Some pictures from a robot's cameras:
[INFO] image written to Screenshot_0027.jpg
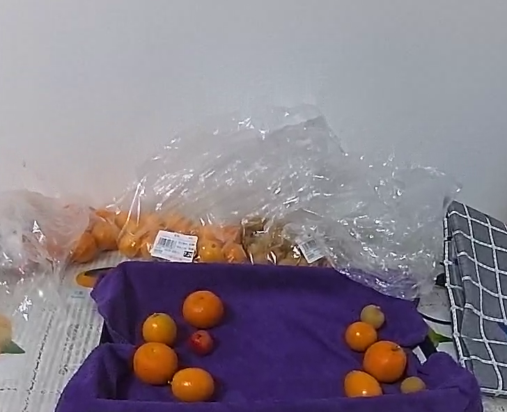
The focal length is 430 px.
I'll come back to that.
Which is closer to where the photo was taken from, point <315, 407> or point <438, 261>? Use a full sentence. From the camera's viewpoint, the closer of point <315, 407> and point <438, 261> is point <315, 407>.
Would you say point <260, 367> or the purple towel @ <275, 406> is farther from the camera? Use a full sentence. Of point <260, 367> and the purple towel @ <275, 406>, the one sitting further away is point <260, 367>.
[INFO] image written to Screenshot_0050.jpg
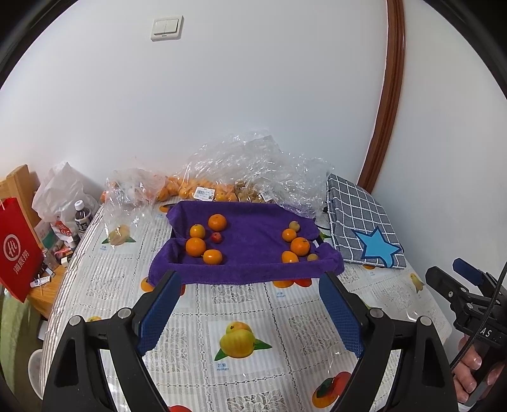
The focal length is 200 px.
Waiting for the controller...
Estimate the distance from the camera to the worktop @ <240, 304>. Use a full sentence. The distance between the lens and the worktop @ <240, 304> is 0.312 m.
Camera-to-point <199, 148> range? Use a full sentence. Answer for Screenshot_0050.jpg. Relative to the camera, point <199, 148> sits at a depth of 0.568 m.
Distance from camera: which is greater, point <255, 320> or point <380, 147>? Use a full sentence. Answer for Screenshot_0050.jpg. Between point <255, 320> and point <380, 147>, the greater distance from the camera belongs to point <380, 147>.
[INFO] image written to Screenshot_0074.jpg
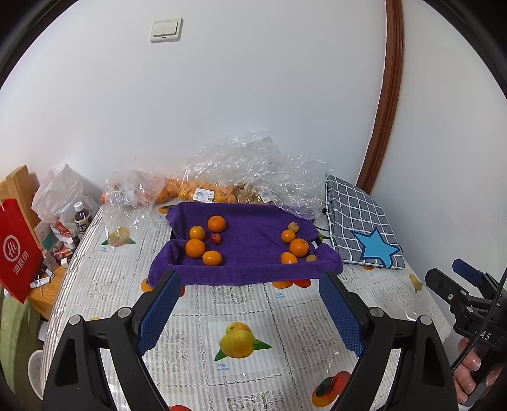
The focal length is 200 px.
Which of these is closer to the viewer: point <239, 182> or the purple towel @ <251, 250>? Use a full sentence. When point <239, 182> and the purple towel @ <251, 250> are compared by distance to the camera, the closer is the purple towel @ <251, 250>.
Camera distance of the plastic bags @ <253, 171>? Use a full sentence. The estimated depth of the plastic bags @ <253, 171> from the camera is 0.568 m.
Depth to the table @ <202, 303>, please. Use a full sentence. The table @ <202, 303> has a depth from the camera of 0.303 m.
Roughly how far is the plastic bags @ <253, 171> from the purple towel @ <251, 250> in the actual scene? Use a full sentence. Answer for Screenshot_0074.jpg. The 3D distance between the plastic bags @ <253, 171> and the purple towel @ <251, 250> comes to 0.258 m.
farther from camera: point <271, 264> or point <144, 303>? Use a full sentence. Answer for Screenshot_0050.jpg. Looking at point <271, 264> and point <144, 303>, the one further back is point <271, 264>.
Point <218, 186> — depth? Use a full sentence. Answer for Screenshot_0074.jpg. The distance between the lens and point <218, 186> is 0.556 m.
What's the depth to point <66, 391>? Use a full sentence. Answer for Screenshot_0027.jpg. From where the picture was taken, point <66, 391> is about 0.306 m away.
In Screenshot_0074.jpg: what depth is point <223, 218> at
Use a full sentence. The distance between the lens and point <223, 218> is 0.451 m.
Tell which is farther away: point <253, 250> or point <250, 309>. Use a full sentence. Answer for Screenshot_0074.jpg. Between point <250, 309> and point <253, 250>, the one that lies farther from the camera is point <253, 250>.
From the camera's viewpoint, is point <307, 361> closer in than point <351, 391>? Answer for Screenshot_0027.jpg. no
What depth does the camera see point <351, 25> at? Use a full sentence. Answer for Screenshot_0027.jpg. The distance between the lens and point <351, 25> is 0.579 m.
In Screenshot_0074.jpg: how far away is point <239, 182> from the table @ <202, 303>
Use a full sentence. Point <239, 182> lies at a distance from the table @ <202, 303> of about 0.379 m.
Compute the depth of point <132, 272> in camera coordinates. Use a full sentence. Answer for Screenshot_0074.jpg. Point <132, 272> is at a depth of 0.319 m.
